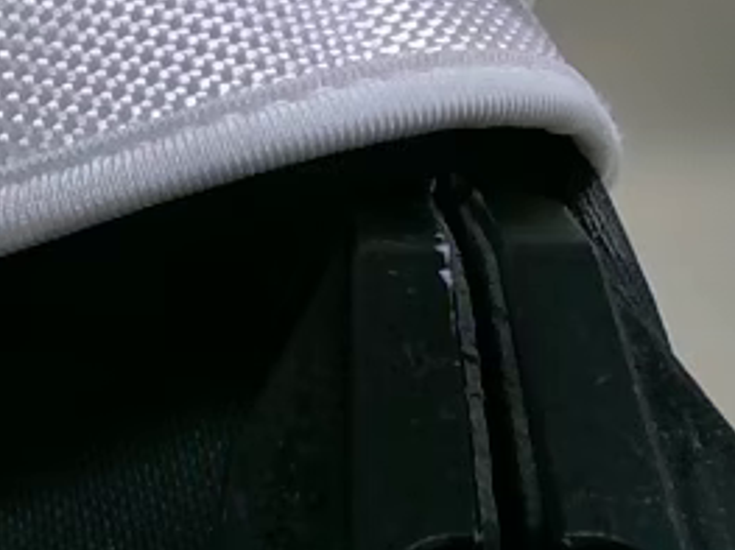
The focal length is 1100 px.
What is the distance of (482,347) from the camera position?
0.228 feet

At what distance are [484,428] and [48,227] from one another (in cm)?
3.7

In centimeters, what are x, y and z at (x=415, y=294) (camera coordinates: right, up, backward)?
(0.3, -0.1, -7.4)

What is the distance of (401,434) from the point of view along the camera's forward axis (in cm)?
6.3

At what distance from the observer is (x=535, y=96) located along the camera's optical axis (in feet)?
0.283

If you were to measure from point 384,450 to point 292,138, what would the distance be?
2.6 cm

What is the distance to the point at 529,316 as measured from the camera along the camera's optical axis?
0.069m

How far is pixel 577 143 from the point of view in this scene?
0.096m

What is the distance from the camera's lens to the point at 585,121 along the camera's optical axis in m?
0.093

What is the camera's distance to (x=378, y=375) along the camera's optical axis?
67 mm

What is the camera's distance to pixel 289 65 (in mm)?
80

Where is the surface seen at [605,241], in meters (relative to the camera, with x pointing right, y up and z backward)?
(0.019, 0.003, -0.089)

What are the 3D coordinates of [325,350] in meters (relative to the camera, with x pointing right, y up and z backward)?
(-0.003, -0.005, -0.074)

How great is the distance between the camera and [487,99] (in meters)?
0.082
